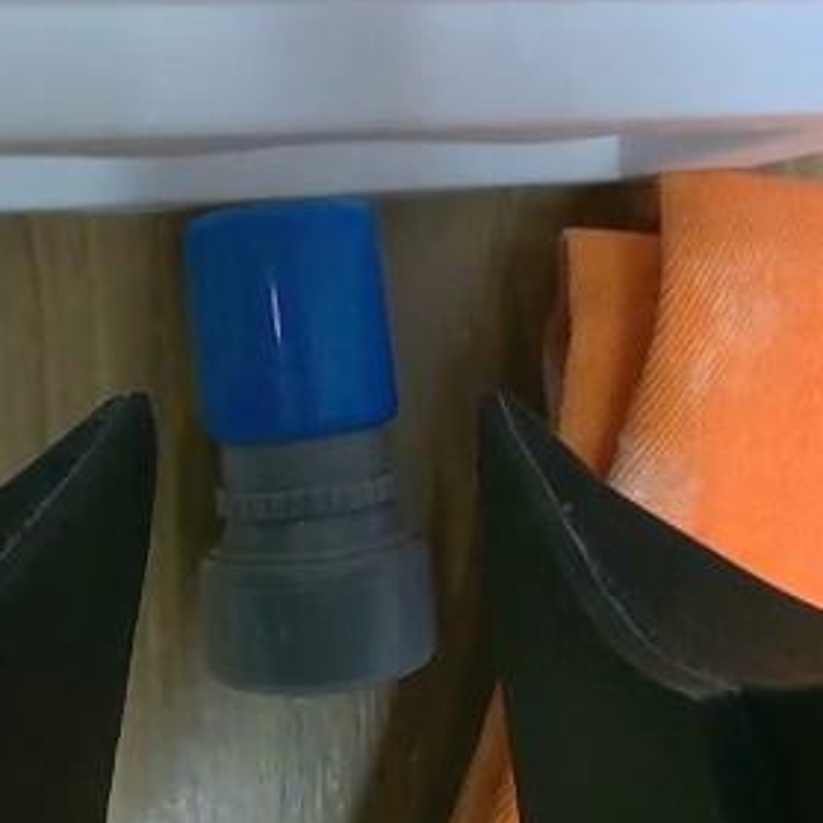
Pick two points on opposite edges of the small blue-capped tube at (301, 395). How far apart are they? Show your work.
Real size ≈ 6.2 cm
Edge pixels: (287, 205), (324, 691)
Apparent size = √((324 − 287)² + (691 − 205)²) = 487 px
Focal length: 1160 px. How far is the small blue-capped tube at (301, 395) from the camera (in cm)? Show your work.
Depth = focal length × real size ÷ apparent size = 1160 × 6.2 ÷ 487 = 14.8 cm
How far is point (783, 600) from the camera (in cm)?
8.2
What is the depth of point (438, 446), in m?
0.185
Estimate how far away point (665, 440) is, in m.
0.152
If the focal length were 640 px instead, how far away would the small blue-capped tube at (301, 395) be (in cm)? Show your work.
Depth = focal length × real size ÷ apparent size = 640 × 6.2 ÷ 487 = 8.1 cm
